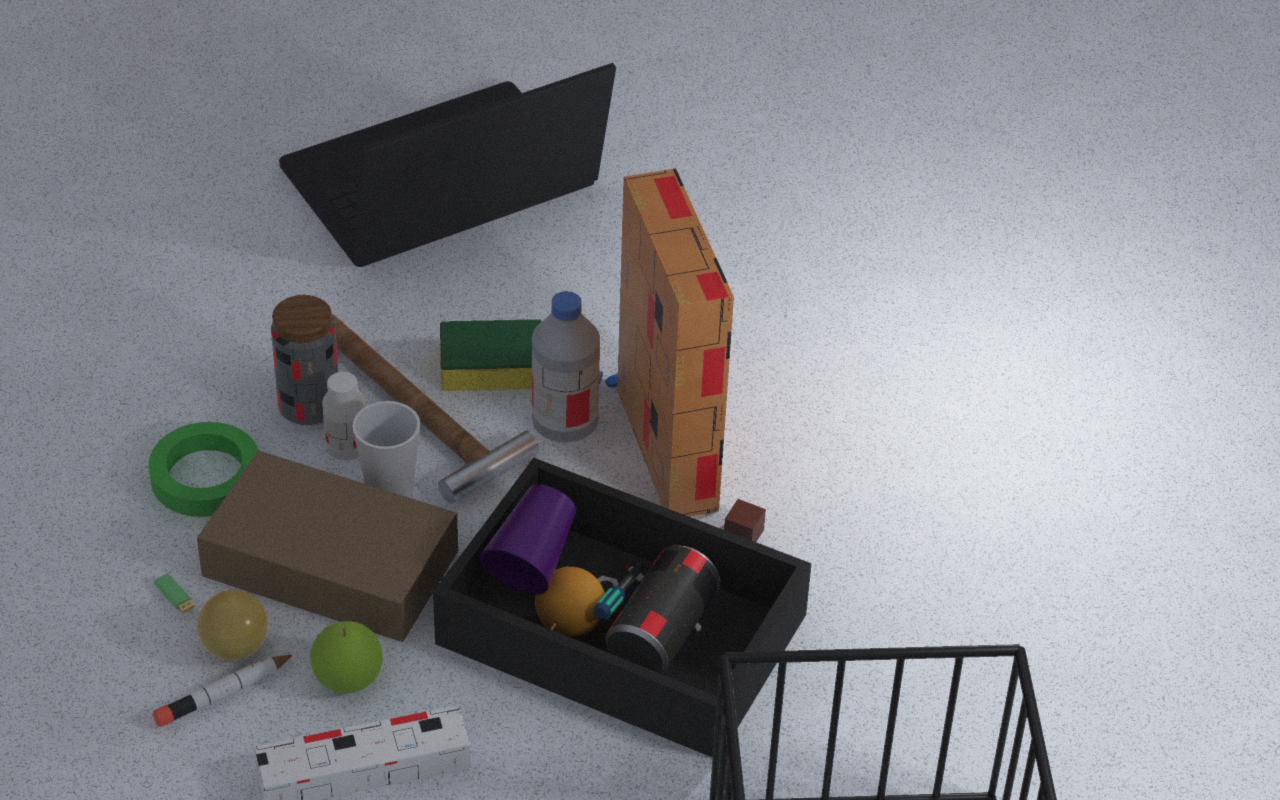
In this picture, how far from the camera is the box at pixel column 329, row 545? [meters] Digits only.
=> 2.6
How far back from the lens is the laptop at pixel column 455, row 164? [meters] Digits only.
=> 2.9
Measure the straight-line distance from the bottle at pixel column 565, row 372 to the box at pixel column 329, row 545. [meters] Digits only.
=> 0.3
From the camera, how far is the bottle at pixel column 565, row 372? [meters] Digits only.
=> 2.7
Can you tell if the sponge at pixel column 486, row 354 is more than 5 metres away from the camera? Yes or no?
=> No.
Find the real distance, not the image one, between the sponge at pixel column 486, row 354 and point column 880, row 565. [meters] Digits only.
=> 0.5
